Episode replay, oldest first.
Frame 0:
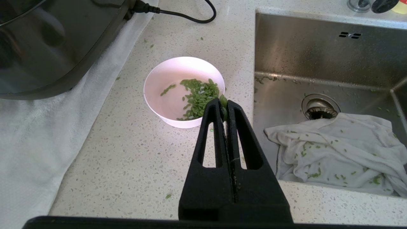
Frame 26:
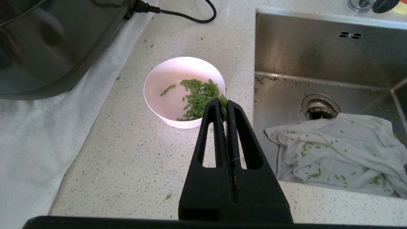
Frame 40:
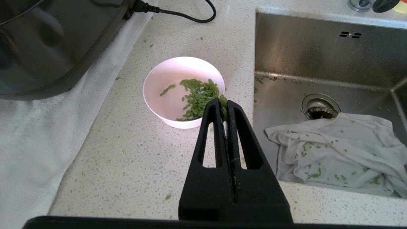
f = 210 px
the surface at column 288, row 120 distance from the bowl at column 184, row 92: 346 mm
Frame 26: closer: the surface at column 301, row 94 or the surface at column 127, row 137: the surface at column 127, row 137
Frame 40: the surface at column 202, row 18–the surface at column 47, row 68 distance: 319 mm
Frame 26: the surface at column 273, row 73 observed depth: 622 mm
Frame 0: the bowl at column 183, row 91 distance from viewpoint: 336 mm
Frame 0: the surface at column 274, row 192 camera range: 70 mm
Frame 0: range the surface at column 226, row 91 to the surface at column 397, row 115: 550 mm
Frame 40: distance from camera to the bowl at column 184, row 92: 332 mm
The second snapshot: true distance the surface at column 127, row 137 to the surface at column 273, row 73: 484 mm
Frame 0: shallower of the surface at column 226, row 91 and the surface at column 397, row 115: the surface at column 226, row 91
